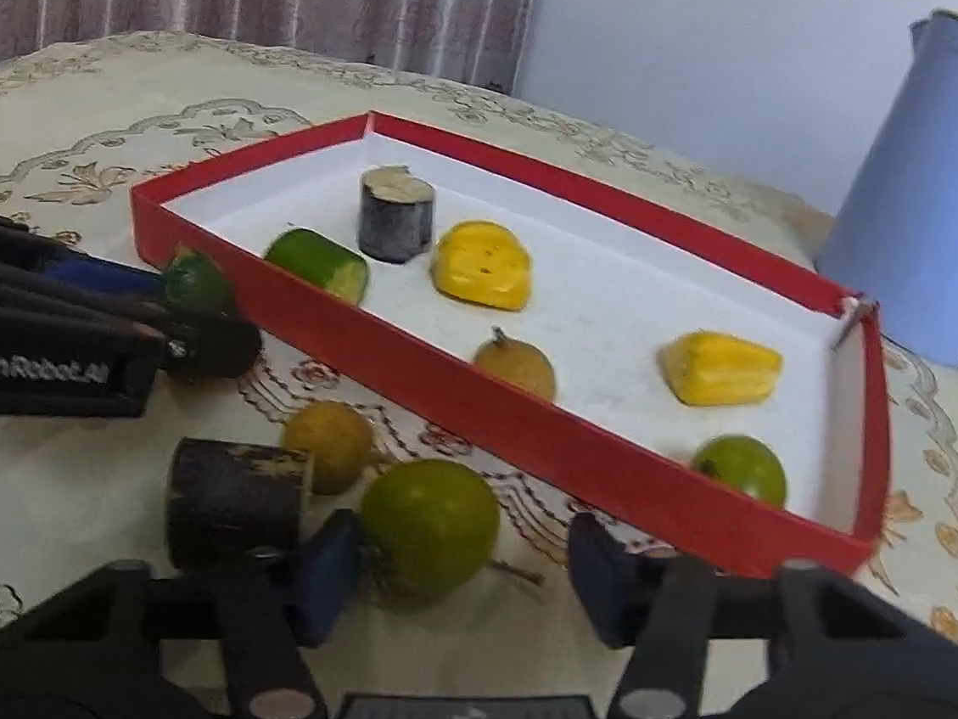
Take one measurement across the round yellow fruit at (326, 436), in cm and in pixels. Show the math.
Real size ≈ 2.6 cm
Opposite edges: (306, 406), (357, 481)
Size in the image = √((357 − 306)² + (481 − 406)²) = 91 px
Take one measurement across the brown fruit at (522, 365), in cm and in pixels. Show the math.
Real size ≈ 2.7 cm
Opposite edges: (483, 345), (555, 382)
Size in the image = √((555 − 483)² + (382 − 345)²) = 81 px
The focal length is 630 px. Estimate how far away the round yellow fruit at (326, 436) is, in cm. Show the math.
Depth = focal length × real size ÷ size in the image = 630 × 2.6 ÷ 91 = 18.0 cm
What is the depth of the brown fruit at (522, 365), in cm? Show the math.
Depth = focal length × real size ÷ size in the image = 630 × 2.7 ÷ 81 = 21.0 cm
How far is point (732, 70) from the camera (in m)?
0.964
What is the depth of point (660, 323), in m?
0.289
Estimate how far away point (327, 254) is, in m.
0.221
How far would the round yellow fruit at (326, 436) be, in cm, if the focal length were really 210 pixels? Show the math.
Depth = focal length × real size ÷ size in the image = 210 × 2.6 ÷ 91 = 6.0 cm
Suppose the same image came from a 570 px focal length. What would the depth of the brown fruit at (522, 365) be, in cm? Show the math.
Depth = focal length × real size ÷ size in the image = 570 × 2.7 ÷ 81 = 19.0 cm
